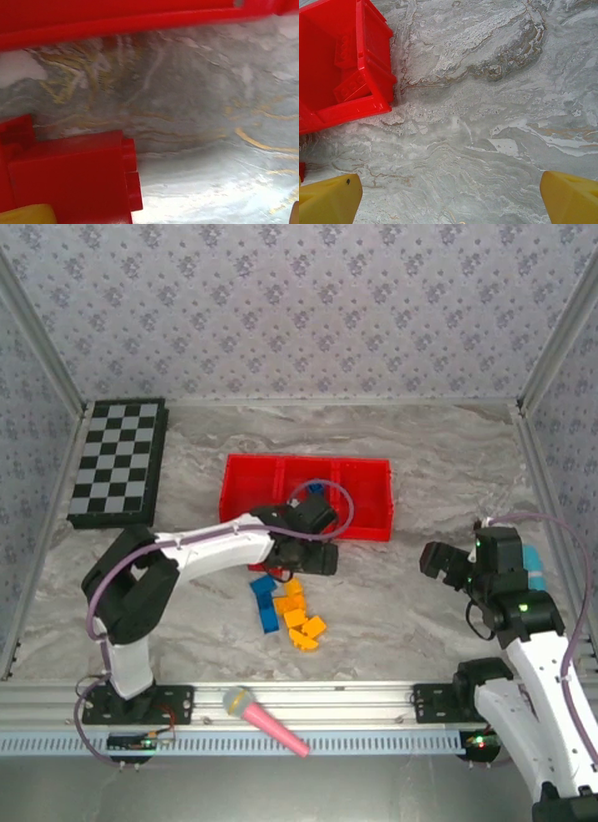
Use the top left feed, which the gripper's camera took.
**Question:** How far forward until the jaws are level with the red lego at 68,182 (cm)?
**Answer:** 0.6 cm

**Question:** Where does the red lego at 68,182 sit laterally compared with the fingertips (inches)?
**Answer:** Left: 1.4 in

